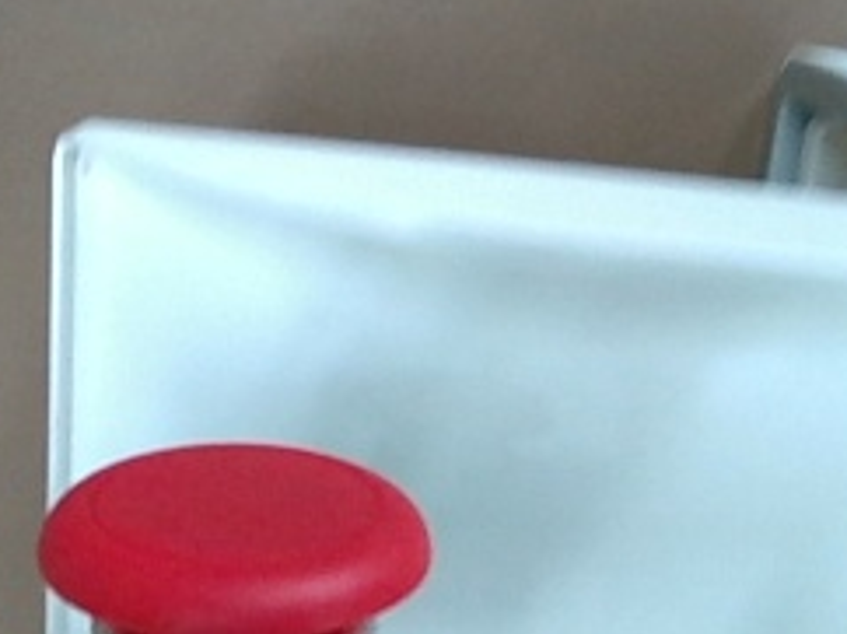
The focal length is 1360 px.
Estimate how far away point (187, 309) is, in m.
0.26
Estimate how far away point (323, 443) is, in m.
0.28
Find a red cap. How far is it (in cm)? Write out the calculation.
Position in the image: (225, 558)
Opposite edges: (40, 562), (428, 562)
Size in pixels = 428 - 40 = 388 px
Actual size ≈ 4.0 cm
Distance = focal length * actual size / size in pixels = 1360 * 4.0 / 388 = 14.0 cm
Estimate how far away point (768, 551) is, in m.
0.29
